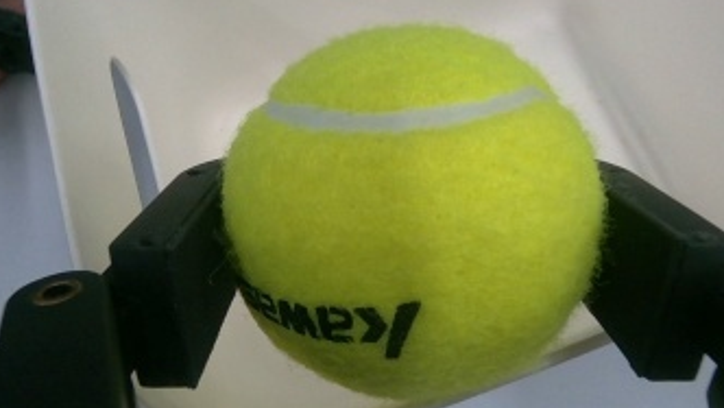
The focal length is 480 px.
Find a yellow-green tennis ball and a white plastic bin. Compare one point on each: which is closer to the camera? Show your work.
Yellow-green tennis ball: pixel (417, 208), depth ≈ 6.5 cm
White plastic bin: pixel (666, 57), depth ≈ 23.8 cm
Compare the depths: 6.5 < 23.8
Closer to the camera: yellow-green tennis ball
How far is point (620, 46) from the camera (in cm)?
26.3
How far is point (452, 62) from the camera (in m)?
0.073
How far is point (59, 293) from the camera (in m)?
0.070
